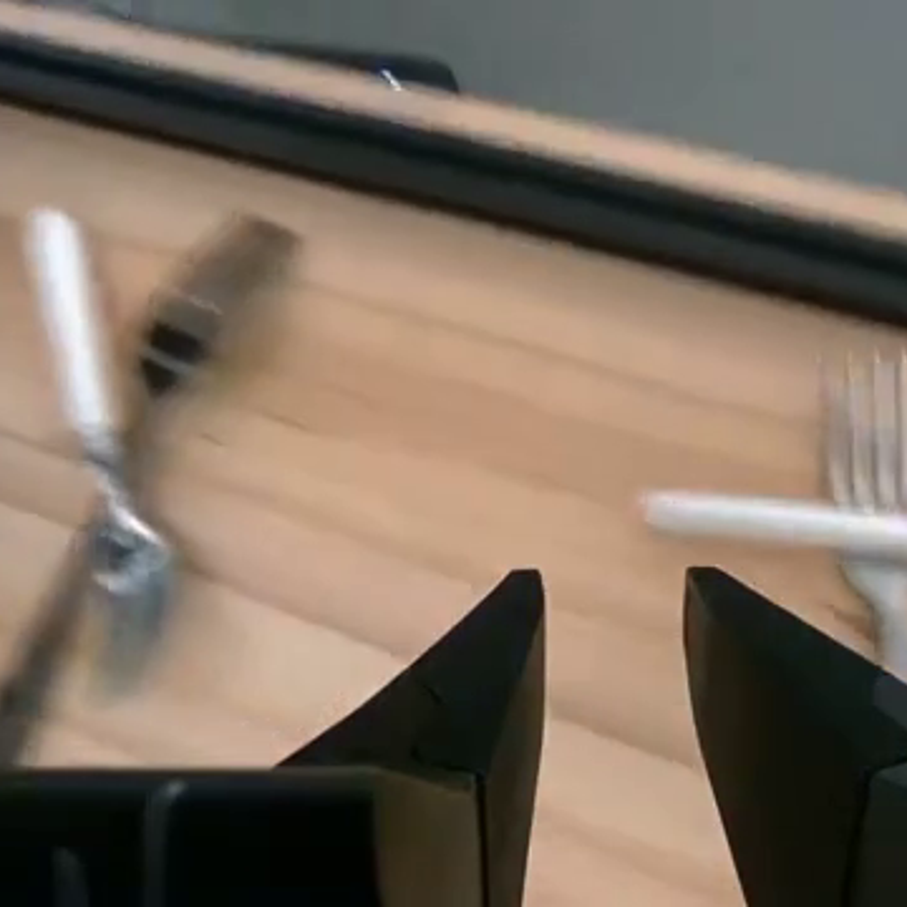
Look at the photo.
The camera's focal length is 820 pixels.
Q1. If the silver fork at pixel (872,401) were dragged vertically to the bottom of the photo, would the bottom-left quarter contain it?
A1. No.

Q2. Splitting the photo down the middle, which half would be safe to throw away if the silver fork at pixel (872,401) is needed, left or right?
A2. Left.

